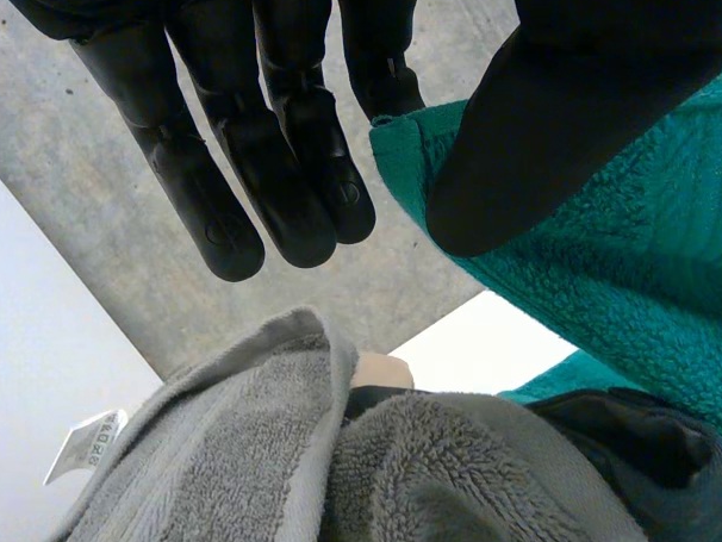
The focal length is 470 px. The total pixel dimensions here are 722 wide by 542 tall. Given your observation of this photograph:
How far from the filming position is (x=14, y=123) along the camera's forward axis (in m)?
0.528

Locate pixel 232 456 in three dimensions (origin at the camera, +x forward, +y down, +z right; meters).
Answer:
(0.193, 0.077, -0.053)

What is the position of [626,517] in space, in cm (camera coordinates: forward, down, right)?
(12.6, 6.7, 7.2)

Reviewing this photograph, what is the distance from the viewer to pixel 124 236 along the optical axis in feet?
1.835

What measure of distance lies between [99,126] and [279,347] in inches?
17.06

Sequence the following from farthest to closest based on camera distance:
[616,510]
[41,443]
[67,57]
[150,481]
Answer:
[67,57] > [41,443] > [150,481] > [616,510]

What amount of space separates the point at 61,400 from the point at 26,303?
110 millimetres

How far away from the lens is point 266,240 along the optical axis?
1.885 feet

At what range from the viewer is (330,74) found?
544 millimetres

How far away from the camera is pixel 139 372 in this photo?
1.825 ft

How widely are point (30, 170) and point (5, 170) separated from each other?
28 millimetres

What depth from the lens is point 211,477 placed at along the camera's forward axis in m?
0.187

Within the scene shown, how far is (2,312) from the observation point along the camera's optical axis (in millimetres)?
453

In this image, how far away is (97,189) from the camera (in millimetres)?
547

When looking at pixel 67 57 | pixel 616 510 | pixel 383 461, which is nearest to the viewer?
pixel 616 510

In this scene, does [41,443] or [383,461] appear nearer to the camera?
[383,461]

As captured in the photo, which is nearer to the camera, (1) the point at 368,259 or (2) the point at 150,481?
(2) the point at 150,481

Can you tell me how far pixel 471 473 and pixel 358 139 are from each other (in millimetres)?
478

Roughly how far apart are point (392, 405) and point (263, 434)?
0.065 metres

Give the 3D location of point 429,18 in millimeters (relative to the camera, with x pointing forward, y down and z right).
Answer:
(542, -294, 80)

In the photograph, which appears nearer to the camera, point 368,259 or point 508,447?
point 508,447

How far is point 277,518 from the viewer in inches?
6.59

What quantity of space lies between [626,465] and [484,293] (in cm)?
47.2
